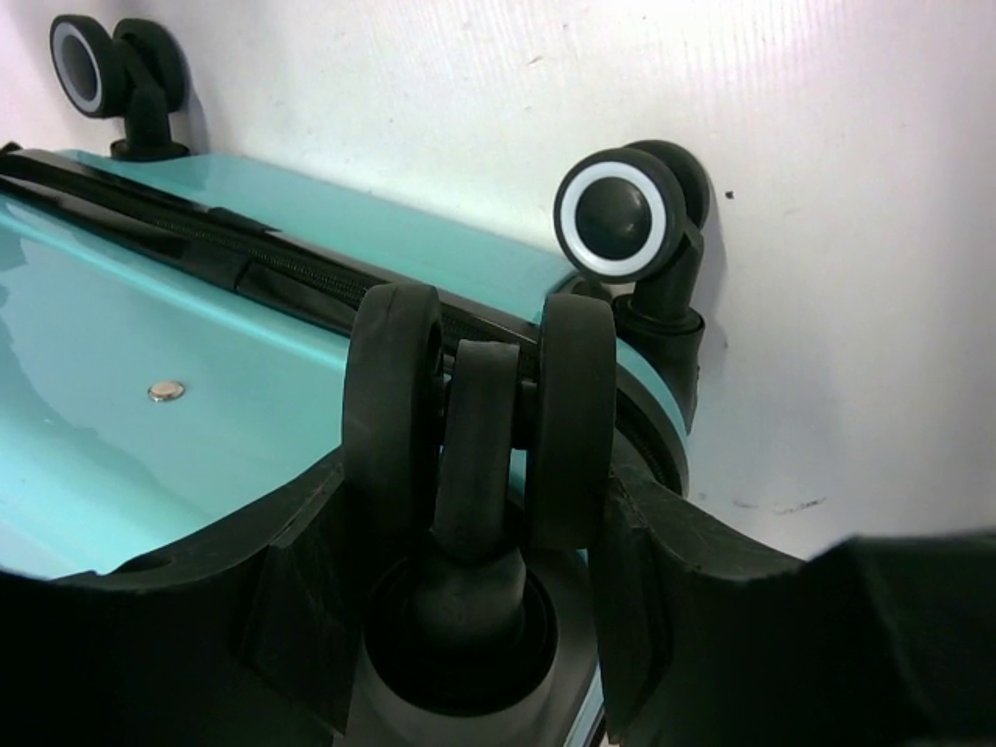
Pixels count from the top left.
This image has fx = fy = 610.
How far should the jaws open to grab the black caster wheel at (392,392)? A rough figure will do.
2 cm
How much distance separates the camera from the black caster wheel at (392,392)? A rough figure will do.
12 cm
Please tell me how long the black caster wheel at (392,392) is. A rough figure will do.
5 cm
